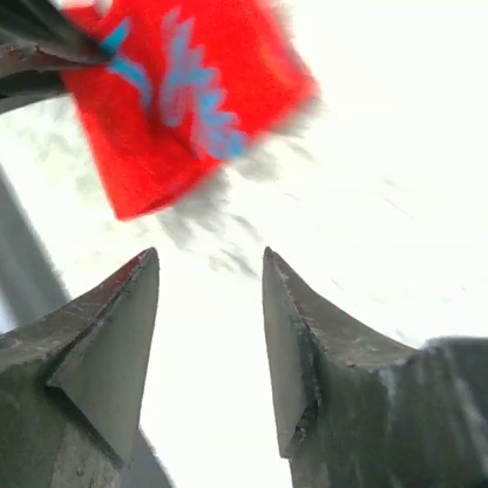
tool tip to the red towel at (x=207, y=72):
14.5 centimetres
